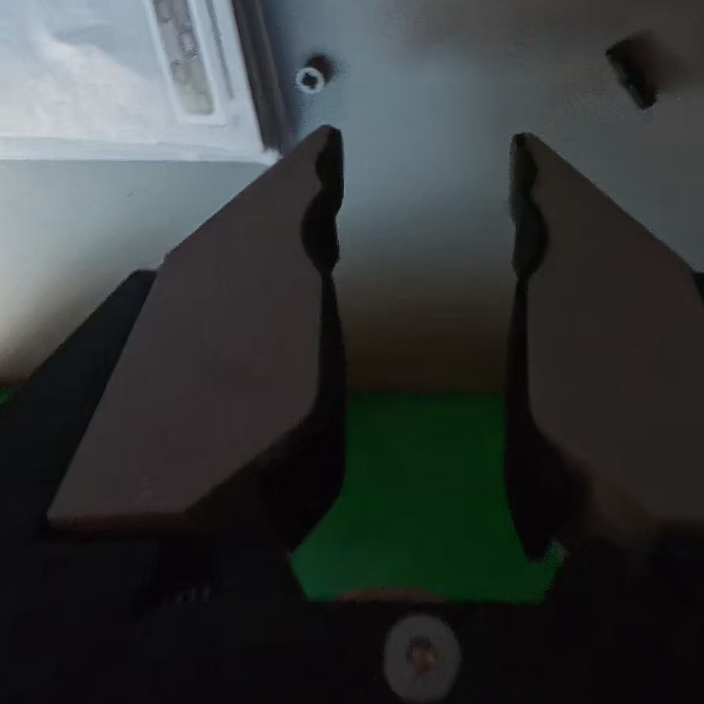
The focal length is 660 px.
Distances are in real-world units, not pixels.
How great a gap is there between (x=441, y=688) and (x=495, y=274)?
0.148m

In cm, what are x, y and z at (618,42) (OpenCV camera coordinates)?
(6.1, -7.1, 13.3)

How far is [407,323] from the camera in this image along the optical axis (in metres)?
0.217

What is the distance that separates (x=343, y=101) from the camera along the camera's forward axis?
0.168m

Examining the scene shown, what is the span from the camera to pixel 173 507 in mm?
72

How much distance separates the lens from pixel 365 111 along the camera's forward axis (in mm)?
168

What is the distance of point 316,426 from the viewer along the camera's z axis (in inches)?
3.03

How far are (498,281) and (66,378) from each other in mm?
135

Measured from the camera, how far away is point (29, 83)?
0.194 m

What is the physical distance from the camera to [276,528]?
0.255 feet

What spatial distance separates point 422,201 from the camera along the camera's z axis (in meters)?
0.182

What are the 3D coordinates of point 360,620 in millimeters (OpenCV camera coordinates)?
(1, 20, 59)

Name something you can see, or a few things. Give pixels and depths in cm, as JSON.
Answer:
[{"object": "black pin", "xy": [632, 73], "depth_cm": 13.3}, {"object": "small grey bush", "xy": [313, 75], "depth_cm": 16.2}]
